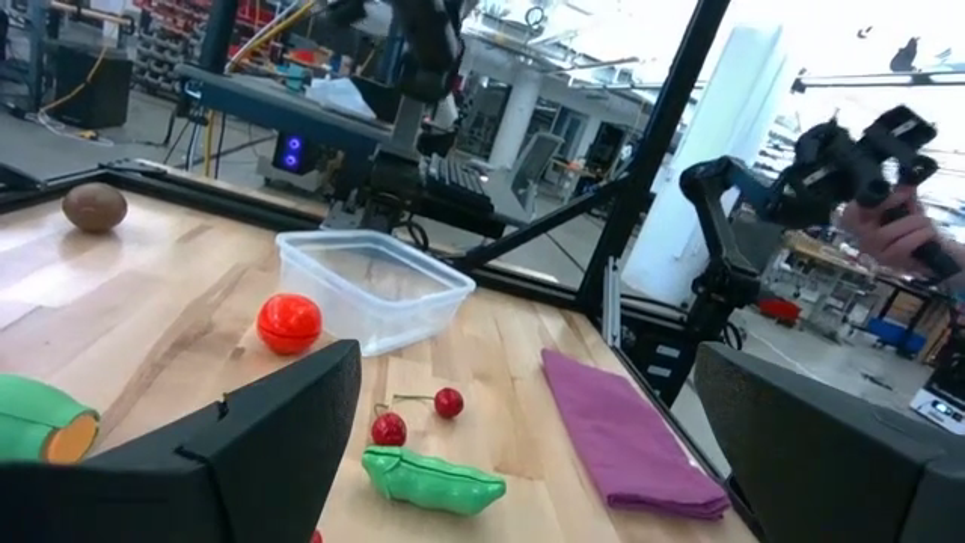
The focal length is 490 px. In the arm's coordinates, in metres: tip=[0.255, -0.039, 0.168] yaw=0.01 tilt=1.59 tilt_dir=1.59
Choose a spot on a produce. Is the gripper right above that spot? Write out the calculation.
Produce: pixel (430, 478)
Where the gripper would land: below the picture
Error right in the picture ~ 0.012 m
Error up in the picture ~ 0.159 m
Picture right, in the arm's axes = (cos(yaw), sin(yaw)) = (cos(0.01), sin(0.01)) = (1.000, 0.010)
Picture up, in the arm's axes = (-sin(yaw), cos(yaw)) = (-0.010, 1.000)
Move = error right * picture right + error up * picture up = 0.012 * (1.000, 0.010) + 0.159 * (-0.010, 1.000) = (0.010, 0.159) m
New position = tip + move = (0.255, -0.039) + (0.010, 0.159) = (0.265, 0.120) m
Distance to move = sqrt(0.010**2 + 0.159**2) = 0.159 m
Lined up (within 0.02 m)? 0.159 >= 0.02, so no
